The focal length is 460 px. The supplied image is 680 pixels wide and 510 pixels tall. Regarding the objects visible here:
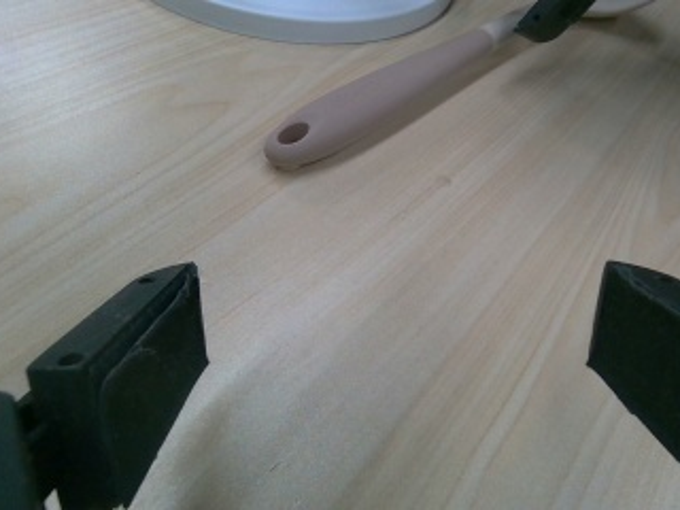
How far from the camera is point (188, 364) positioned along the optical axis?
0.283ft

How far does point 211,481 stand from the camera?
116 millimetres

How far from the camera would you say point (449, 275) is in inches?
6.35

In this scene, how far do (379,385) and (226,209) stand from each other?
0.261 ft

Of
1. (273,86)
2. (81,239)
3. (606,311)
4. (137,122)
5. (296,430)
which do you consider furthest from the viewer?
(273,86)

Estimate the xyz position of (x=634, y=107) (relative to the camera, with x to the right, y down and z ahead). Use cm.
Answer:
(15.7, -7.9, 23.9)

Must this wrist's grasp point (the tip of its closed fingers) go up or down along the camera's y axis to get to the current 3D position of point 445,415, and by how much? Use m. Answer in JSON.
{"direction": "down", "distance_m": 0.039}

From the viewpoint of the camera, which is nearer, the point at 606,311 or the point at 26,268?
the point at 606,311

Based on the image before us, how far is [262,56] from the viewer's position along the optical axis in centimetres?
21.3

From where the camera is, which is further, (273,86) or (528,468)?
(273,86)

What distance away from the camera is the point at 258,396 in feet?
0.424

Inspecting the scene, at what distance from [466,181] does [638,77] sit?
0.155 meters

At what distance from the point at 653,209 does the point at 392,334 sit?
0.139 meters

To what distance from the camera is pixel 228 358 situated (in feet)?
0.439

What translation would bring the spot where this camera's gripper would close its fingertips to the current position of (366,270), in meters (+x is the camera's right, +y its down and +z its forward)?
(-0.004, -0.002, 0.044)

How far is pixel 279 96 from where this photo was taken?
19.9cm

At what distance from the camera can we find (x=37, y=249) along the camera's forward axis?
0.471 feet

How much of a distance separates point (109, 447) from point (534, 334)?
0.132m

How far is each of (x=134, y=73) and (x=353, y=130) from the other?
0.312 feet

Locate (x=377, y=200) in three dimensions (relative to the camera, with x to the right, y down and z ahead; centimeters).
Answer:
(1.4, -2.1, 17.5)

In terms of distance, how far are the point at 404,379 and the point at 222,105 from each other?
131 mm

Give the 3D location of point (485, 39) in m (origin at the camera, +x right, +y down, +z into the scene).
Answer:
(0.072, -0.106, 0.225)

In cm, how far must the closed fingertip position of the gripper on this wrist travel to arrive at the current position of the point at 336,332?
3.7

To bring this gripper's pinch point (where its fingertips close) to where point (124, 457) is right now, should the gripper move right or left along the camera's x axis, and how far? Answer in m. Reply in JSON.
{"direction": "left", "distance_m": 0.043}

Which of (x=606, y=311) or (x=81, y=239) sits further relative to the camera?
(x=81, y=239)

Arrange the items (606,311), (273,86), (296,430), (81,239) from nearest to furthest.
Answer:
(606,311) < (296,430) < (81,239) < (273,86)

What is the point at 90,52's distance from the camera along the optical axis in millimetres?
196
